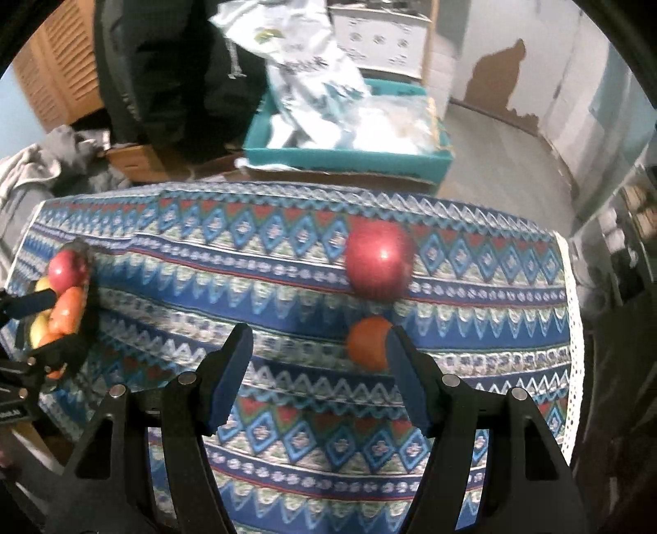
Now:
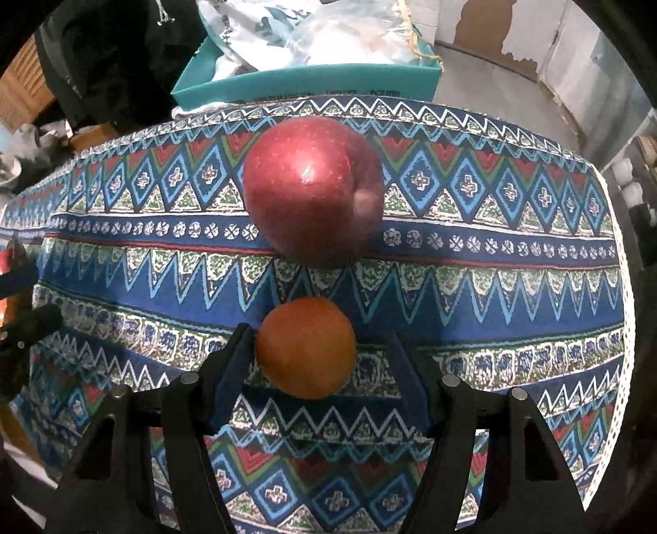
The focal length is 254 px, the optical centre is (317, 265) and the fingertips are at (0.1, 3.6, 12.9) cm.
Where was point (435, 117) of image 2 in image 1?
[445, 211]
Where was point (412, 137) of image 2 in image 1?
[430, 225]
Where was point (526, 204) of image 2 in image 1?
[497, 267]
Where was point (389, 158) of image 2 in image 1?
[415, 238]
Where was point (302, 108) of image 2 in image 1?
[364, 198]
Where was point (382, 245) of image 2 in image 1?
[409, 291]
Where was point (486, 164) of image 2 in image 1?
[473, 242]
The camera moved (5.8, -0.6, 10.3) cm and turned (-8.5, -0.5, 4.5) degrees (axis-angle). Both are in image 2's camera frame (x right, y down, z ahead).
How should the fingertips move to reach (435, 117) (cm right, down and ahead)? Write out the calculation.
Same point in image 1: (445, 211)
Lens distortion: too large to triangulate
Estimated depth ≈ 14.6 cm
Right of the camera ≈ 8.5 cm
Down from the camera ≈ -10.7 cm
Offset = (right, down, depth) − fingertips = (8.5, -10.7, 14.6) − (0.1, 3.6, 12.9) = (8.4, -14.3, 1.7) cm
Between the fingers? no
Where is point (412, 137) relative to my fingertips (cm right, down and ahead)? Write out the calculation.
Same point in image 1: (430, 225)
Lens distortion: too large to triangulate
Estimated depth ≈ 14.8 cm
Right of the camera ≈ 6.5 cm
Down from the camera ≈ -8.7 cm
Offset = (right, down, depth) − fingertips = (6.5, -8.7, 14.8) − (0.1, 3.6, 12.9) = (6.4, -12.3, 1.9) cm
Between the fingers? no
